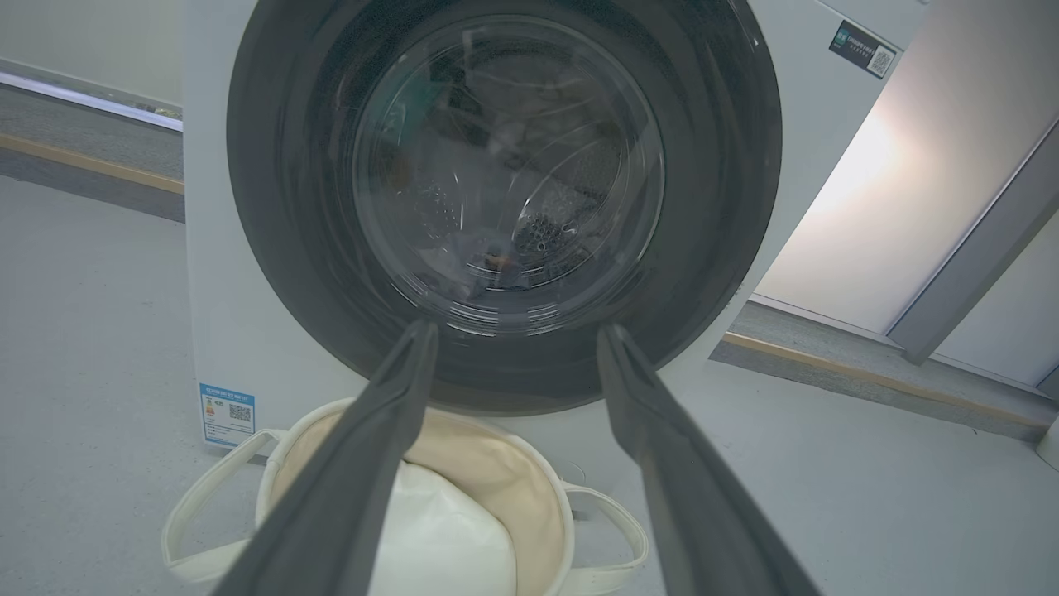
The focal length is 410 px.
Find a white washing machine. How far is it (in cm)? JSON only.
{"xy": [380, 212], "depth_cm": 42.5}
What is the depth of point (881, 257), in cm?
152.9
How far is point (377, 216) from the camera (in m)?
0.43
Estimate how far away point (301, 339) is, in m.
0.47
